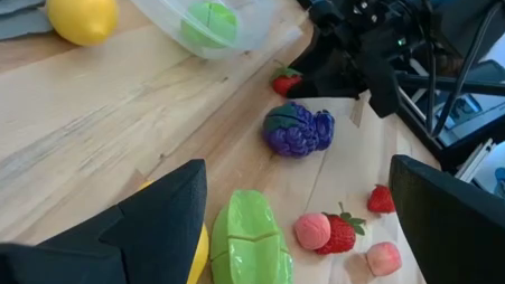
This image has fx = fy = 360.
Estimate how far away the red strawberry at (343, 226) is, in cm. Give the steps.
Physical size: about 3.6 cm
Opposite edges: (336, 253), (347, 212)
Size in pixels = sqrt((347 - 336)^2 + (253 - 212)^2) = 42 px
Distance from the camera = focal length * physical size / size in pixels = 360 * 3.6 / 42 = 30.9 cm
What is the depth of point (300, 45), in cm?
56.7
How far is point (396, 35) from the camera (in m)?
0.382
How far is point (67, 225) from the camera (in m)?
0.183
